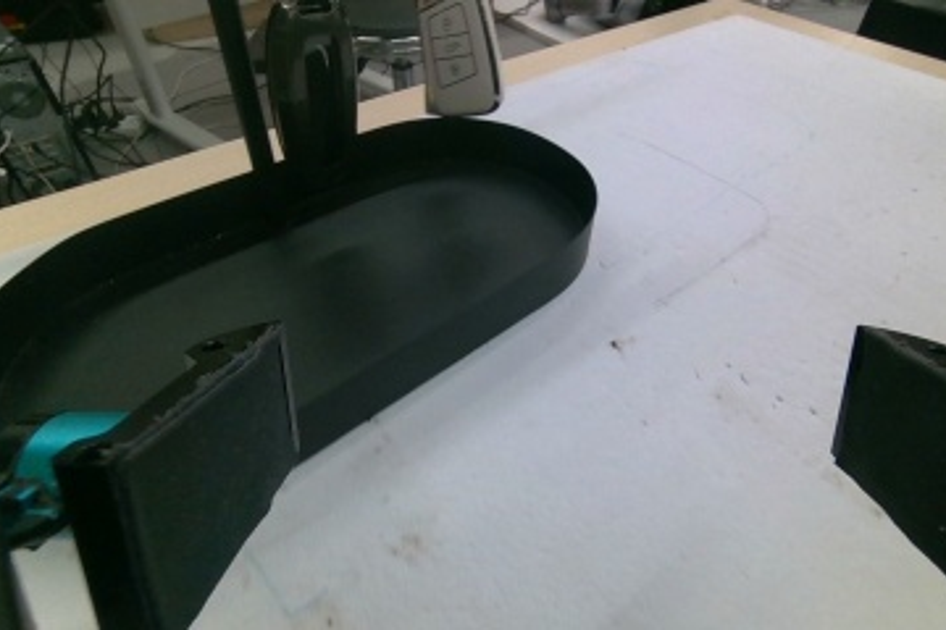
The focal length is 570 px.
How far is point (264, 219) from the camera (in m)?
0.315
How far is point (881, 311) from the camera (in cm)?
29.4
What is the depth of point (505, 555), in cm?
19.7
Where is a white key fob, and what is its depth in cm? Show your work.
Location: (450, 66)
Opposite edges: (425, 59), (498, 53)
Apparent span = √((498 − 425)² + (59 − 53)²) = 73 px
True span ≈ 3.8 cm
Depth = focal length × true span ÷ apparent span = 570 × 3.8 ÷ 73 = 29.7 cm
